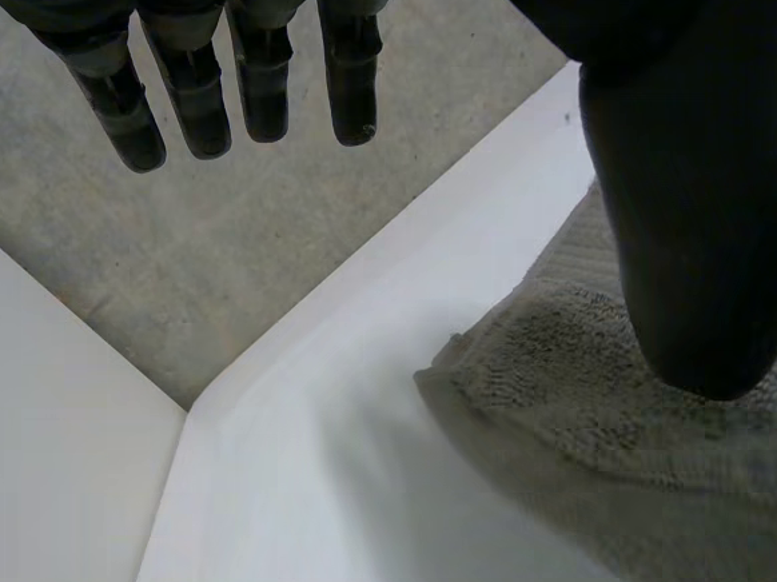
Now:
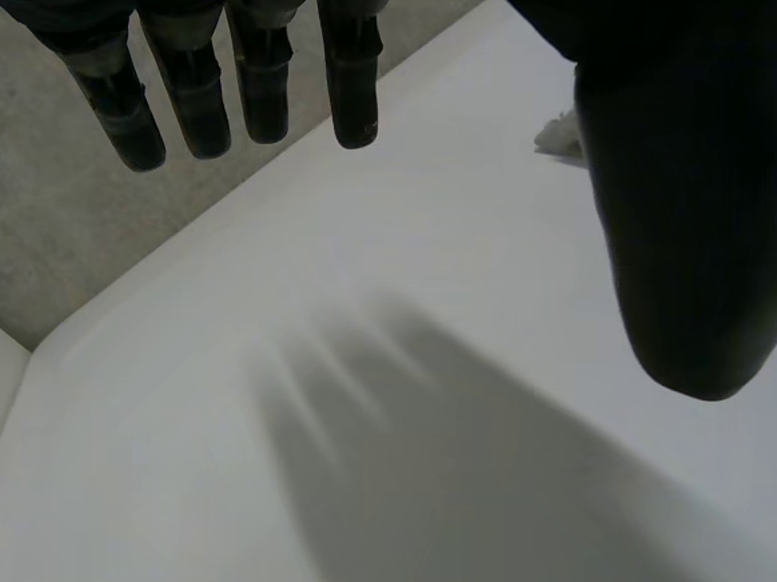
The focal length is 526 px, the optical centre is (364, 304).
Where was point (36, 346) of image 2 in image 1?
[191, 404]
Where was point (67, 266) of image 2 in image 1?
[222, 310]
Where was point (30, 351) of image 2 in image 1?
[185, 410]
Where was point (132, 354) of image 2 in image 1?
[313, 417]
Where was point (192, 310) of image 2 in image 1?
[390, 353]
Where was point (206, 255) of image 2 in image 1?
[389, 283]
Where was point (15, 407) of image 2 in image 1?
[170, 481]
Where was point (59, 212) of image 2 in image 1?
[213, 250]
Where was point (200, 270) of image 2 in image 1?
[386, 301]
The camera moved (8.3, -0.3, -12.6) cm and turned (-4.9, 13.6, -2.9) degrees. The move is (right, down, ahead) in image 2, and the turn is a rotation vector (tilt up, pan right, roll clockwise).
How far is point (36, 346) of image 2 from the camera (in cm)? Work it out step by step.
Match in image 1: (191, 404)
Lens distortion: small
With the camera's turn undone = (191, 404) rotated by (4.9, -13.6, 2.9) degrees = (37, 354)
Shift in y = 354 - 346 = 8 px, too small to triangulate
Estimated depth ≈ 64.9 cm
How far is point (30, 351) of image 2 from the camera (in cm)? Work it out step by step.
Match in image 1: (185, 410)
Lens distortion: small
With the camera's turn undone = (185, 410) rotated by (4.9, -13.6, 2.9) degrees = (29, 360)
Shift in y = 360 - 351 = 9 px, too small to triangulate
Estimated depth ≈ 64.7 cm
